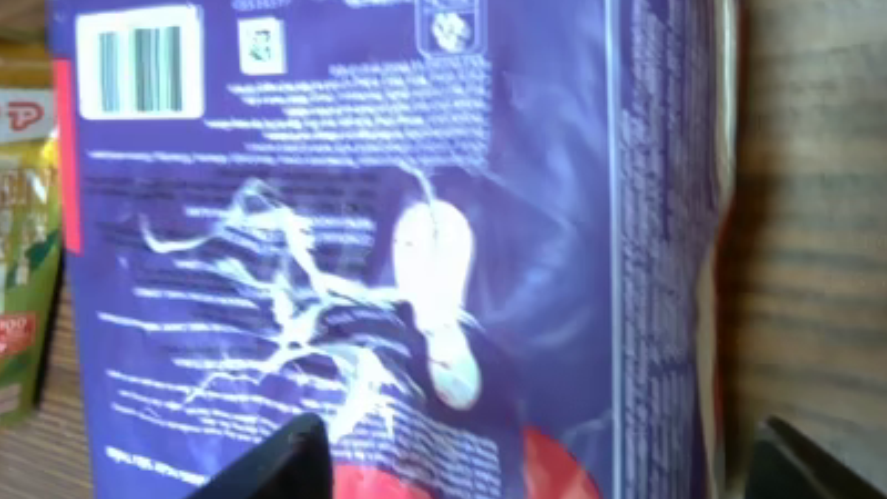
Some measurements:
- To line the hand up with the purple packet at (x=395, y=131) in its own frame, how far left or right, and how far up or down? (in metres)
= 0.021 left, then 0.033 up
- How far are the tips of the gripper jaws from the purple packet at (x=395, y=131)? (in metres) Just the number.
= 0.051
